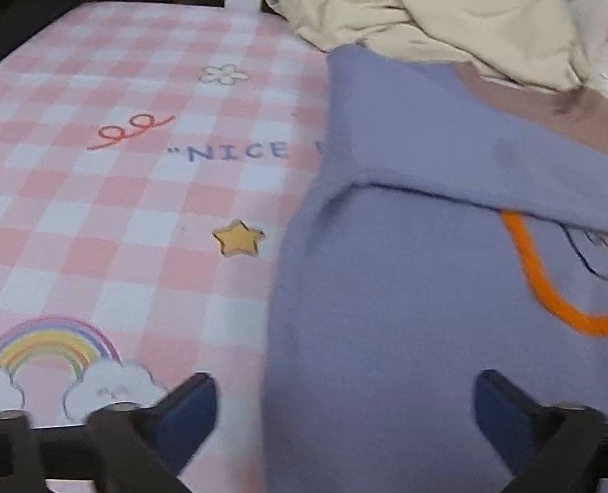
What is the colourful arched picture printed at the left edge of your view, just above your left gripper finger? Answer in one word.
Rainbow
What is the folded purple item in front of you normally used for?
It is a garment, normally worn on the body.
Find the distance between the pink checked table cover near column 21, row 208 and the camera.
26.4 cm
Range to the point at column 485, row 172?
31.8 cm
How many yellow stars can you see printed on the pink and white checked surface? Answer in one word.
One
